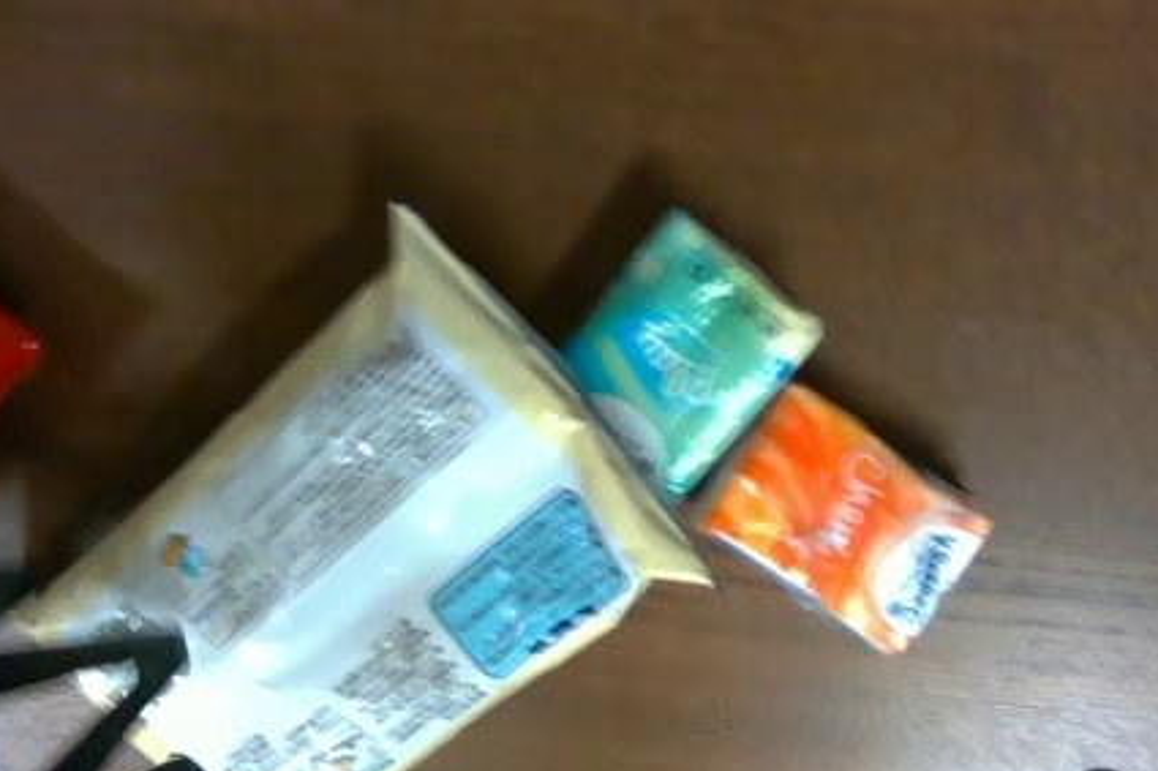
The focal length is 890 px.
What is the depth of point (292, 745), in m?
0.293
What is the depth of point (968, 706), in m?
0.298
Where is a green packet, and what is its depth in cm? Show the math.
Position in the image: (690, 344)
Edges: (615, 429), (753, 267)
Size in pixels = √((753 - 615)² + (429 - 267)²) = 213 px
Physical size ≈ 5.9 cm
Distance from the camera = focal length · physical size / size in pixels = 890 · 5.9 / 213 = 24.7 cm
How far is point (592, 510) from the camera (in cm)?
26.1
